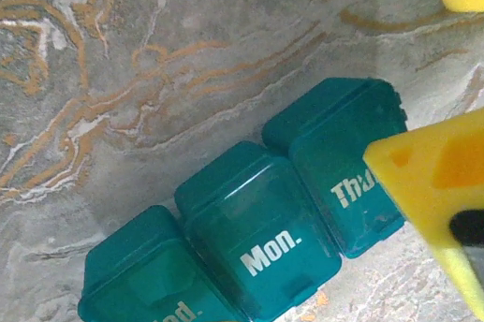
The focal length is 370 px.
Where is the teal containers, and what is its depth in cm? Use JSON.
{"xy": [254, 233], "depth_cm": 8.7}
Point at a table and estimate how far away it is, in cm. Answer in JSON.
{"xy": [49, 120], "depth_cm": 9.5}
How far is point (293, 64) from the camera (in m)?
0.103
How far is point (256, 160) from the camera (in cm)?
8.7
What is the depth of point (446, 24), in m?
0.108
